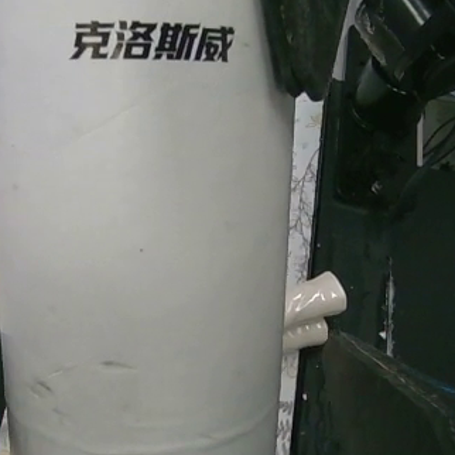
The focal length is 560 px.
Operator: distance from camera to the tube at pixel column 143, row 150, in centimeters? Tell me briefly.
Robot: Estimated at 8.8 cm.
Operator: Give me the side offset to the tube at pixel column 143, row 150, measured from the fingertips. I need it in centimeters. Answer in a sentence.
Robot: It's 0.3 cm to the left.
